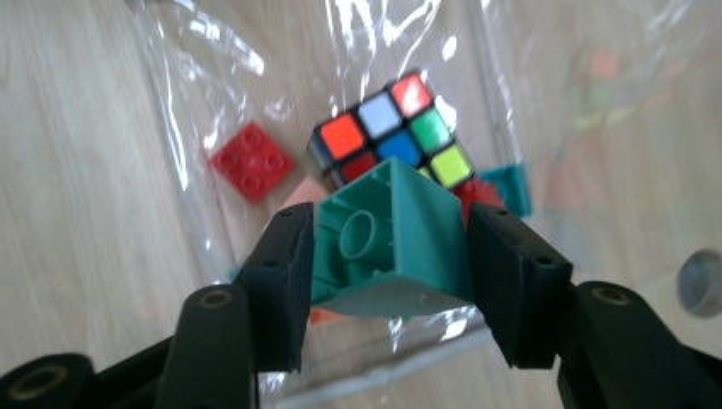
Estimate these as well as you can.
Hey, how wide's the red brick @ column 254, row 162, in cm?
3 centimetres
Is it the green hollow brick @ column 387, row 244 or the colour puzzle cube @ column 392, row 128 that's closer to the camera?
The green hollow brick
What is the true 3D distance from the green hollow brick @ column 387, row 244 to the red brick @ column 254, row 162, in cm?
13 centimetres
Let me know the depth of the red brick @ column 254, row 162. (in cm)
19 centimetres
